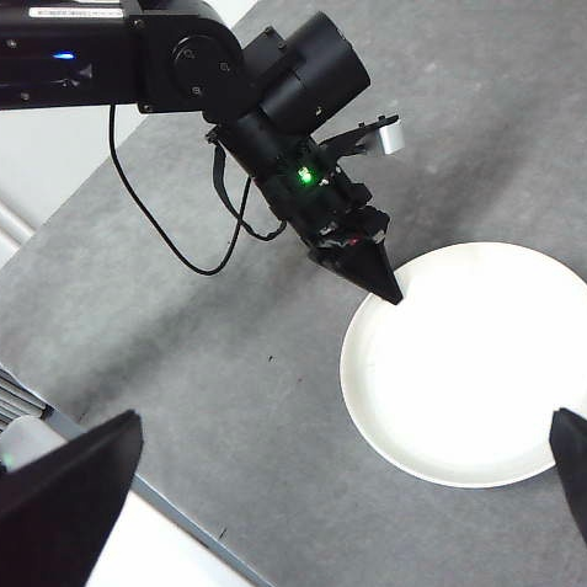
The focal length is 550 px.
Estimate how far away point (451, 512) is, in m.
0.40
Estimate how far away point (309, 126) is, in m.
0.39
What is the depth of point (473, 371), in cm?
44.2
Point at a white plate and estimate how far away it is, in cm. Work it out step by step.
Position in the image: (499, 339)
Edge pixels: (384, 456), (570, 271)
Apparent span = sqrt((570 - 384)^2 + (456 - 271)^2) = 262 px
True span: about 20.2 cm
Distance = focal length * true span / apparent span = 550 * 20.2 / 262 = 42.4 cm
